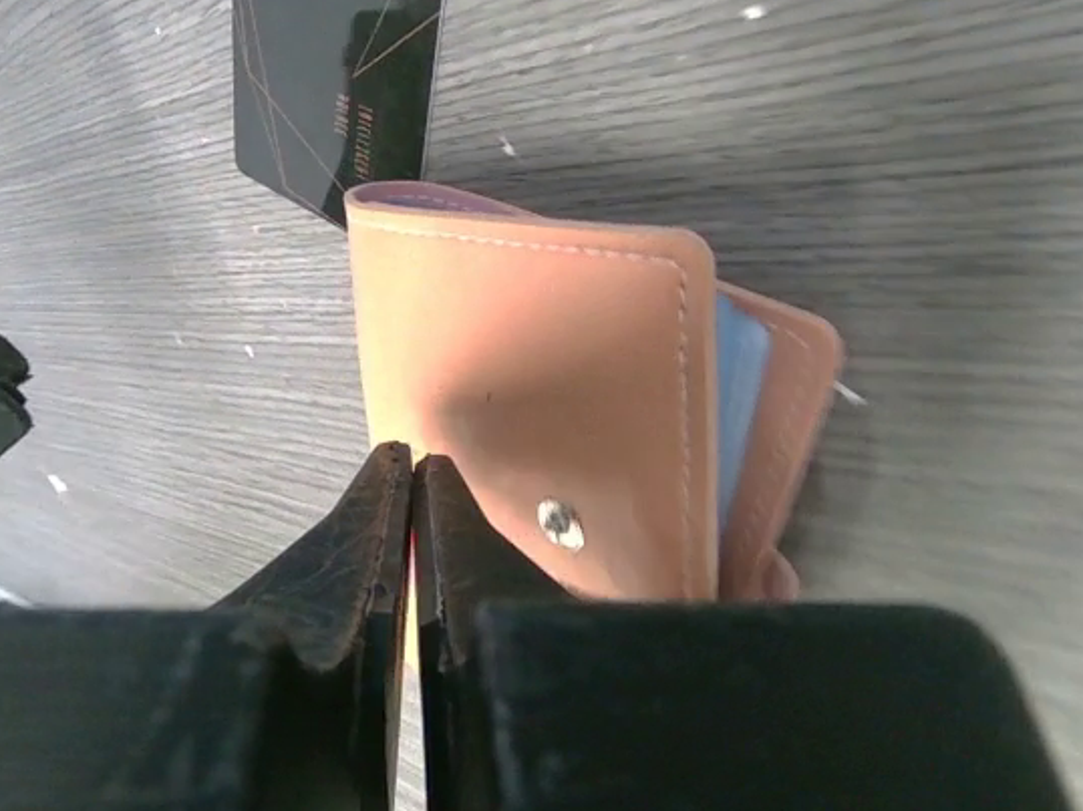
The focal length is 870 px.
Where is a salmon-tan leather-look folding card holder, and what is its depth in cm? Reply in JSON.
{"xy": [532, 316], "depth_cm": 12.6}
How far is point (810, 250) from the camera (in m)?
0.117
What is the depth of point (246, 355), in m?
0.227
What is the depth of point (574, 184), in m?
0.138
